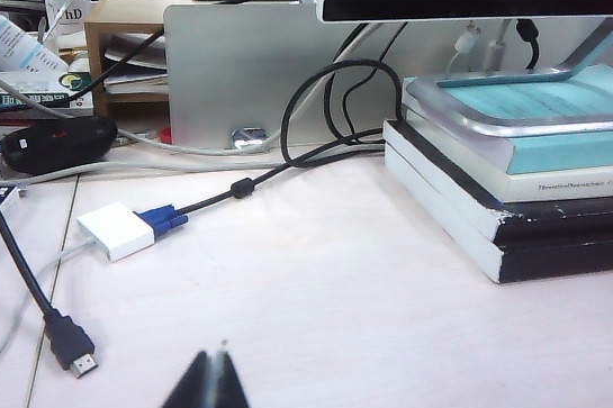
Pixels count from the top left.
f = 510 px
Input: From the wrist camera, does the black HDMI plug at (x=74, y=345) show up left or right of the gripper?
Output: The black HDMI plug at (x=74, y=345)? left.
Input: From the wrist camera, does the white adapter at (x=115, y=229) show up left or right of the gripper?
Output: The white adapter at (x=115, y=229)? left.
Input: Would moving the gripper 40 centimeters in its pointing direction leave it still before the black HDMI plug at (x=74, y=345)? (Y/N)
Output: N
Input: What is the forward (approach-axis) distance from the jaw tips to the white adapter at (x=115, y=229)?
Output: I'd say 27.5 centimeters.
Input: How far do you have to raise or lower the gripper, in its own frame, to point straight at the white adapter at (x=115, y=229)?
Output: In the gripper's own frame, the vertical correction needed to align with the white adapter at (x=115, y=229) is 17.0 centimeters down.
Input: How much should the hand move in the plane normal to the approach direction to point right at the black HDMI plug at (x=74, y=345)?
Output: Move the gripper 10.5 centimeters to the left and 16.5 centimeters down.
